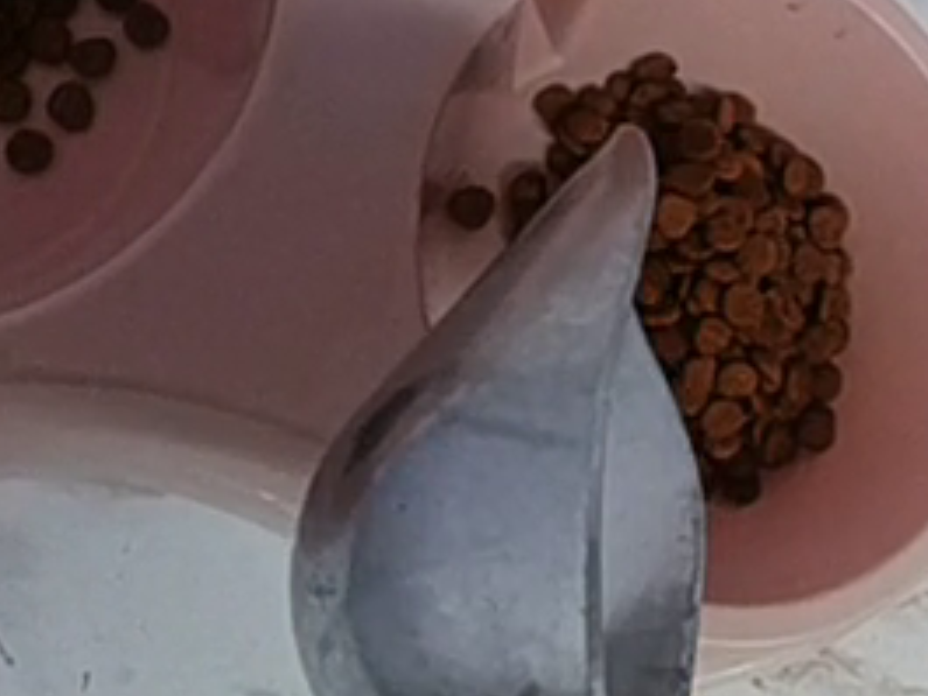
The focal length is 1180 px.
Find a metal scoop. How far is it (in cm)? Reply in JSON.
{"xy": [499, 550], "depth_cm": 9.7}
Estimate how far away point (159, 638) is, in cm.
19.8
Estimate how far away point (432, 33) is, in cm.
19.0
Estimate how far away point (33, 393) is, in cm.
15.5
